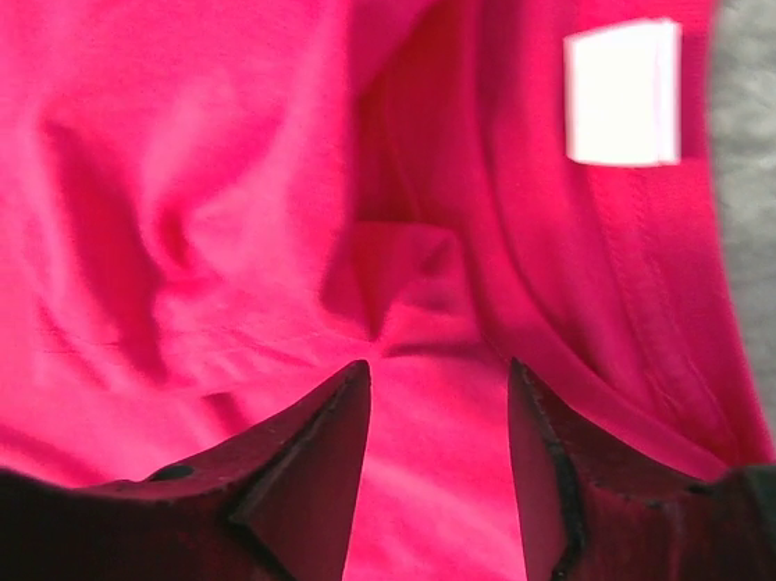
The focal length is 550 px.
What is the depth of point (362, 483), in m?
0.19
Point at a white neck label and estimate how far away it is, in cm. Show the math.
Pixel: (622, 91)
Edge pixels: (622, 24), (622, 166)
Size in pixels = 166 − 24 = 142 px
Actual size ≈ 2.7 cm
Distance = focal length × actual size / size in pixels = 550 × 2.7 / 142 = 10.5 cm
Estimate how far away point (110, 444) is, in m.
0.23
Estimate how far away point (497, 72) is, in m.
0.13
